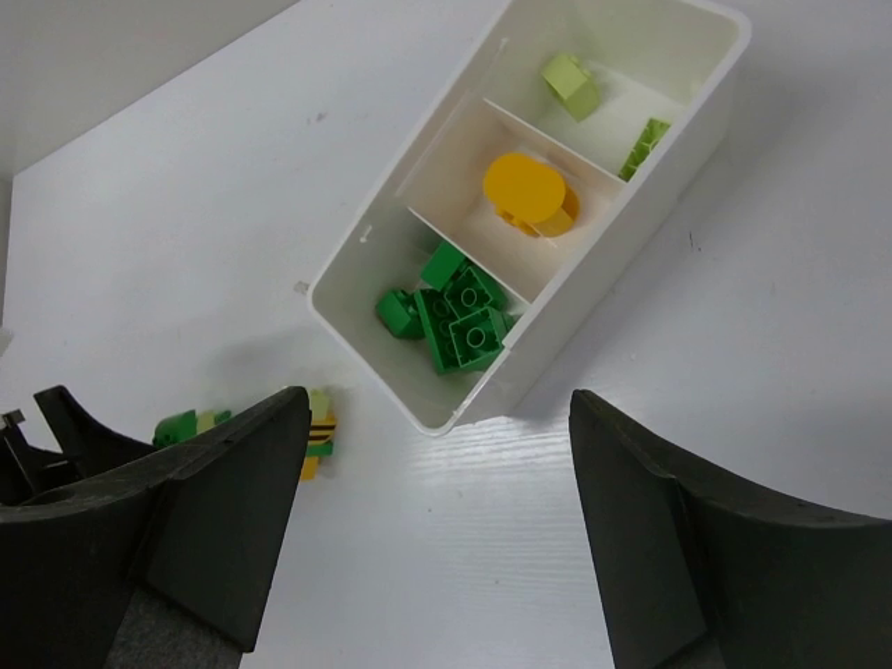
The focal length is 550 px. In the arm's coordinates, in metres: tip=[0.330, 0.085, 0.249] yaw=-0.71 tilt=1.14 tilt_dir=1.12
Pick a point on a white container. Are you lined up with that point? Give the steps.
White container: at (613, 251)
Where the gripper would land if lowered vertically: (627, 426)
Gap right in the picture: about 0.010 m, ignoring height (the point only appears left of the landing spot because of the viewpoint)
Gap up in the picture: about 0.098 m
Picture right, in the arm's axes = (cos(yaw), sin(yaw)) = (cos(-0.71), sin(-0.71)) = (0.758, -0.652)
Picture up, in the arm's axes = (-sin(yaw), cos(yaw)) = (0.652, 0.758)
Move = gap right * picture right + gap up * picture up = 0.010 * (0.758, -0.652) + 0.098 * (0.652, 0.758) = (0.071, 0.068) m
Target = tip + move = (0.330, 0.085) + (0.071, 0.068) = (0.401, 0.153) m
Distance to move = sqrt(0.071^2 + 0.068^2) = 0.098 m
Lined up (within 0.02 m)? 0.098 >= 0.02, so no
